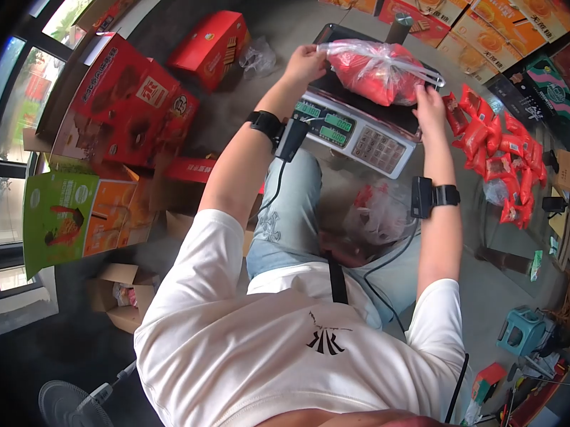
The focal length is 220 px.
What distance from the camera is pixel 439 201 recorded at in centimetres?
29.9

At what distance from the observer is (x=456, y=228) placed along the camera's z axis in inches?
11.05

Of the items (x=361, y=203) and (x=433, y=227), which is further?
(x=361, y=203)

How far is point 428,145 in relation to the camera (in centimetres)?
32.0

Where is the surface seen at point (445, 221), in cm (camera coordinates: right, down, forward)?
(26.2, 1.5, 28.9)

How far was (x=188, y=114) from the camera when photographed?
3.252ft

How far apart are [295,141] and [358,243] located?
725 millimetres

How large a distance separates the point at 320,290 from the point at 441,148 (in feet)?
1.210

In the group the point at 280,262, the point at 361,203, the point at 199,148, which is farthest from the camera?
the point at 199,148

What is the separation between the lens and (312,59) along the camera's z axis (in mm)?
325

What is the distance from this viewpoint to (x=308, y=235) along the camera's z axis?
1.839 feet

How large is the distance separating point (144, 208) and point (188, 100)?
593mm

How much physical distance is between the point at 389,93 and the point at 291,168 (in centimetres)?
28.9

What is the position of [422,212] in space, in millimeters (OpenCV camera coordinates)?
(223, 0, 307)

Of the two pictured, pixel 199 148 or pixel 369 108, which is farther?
pixel 199 148

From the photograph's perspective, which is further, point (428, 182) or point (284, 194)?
point (284, 194)

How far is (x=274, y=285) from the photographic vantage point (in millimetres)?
472

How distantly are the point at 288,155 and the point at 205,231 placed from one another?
16.9 centimetres

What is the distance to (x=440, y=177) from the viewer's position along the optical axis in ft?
0.990

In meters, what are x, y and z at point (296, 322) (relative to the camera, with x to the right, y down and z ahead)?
(0.013, 0.144, 0.263)

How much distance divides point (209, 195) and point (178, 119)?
0.849m

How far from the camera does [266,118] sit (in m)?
0.325

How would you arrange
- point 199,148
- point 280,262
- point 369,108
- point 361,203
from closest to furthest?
1. point 369,108
2. point 280,262
3. point 361,203
4. point 199,148
